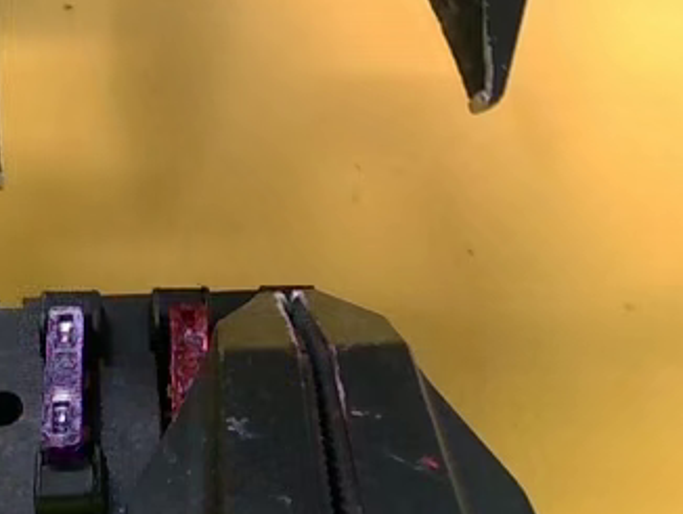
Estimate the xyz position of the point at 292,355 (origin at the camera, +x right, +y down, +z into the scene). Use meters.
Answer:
(-0.005, 0.009, 0.077)

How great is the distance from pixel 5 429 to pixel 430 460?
0.211 ft

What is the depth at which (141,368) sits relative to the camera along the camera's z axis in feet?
0.375

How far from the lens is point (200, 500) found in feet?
0.205

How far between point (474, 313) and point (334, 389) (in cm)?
8.1

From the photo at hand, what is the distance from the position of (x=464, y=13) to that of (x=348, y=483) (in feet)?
0.282

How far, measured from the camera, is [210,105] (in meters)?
0.170

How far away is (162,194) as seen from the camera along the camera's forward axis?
15.6 centimetres

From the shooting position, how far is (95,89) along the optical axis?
0.168 m

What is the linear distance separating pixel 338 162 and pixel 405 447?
0.103m

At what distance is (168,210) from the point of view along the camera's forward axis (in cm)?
15.4

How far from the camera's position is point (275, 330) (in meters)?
0.085

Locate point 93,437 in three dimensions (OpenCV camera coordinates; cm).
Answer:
(-3.3, 2.4, 10.5)

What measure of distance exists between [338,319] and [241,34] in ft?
0.372

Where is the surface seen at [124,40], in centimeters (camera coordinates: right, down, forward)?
(-4.8, -4.8, 17.7)

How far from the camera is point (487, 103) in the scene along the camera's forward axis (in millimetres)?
130

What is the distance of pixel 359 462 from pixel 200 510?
1.3 cm

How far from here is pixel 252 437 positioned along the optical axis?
66 millimetres
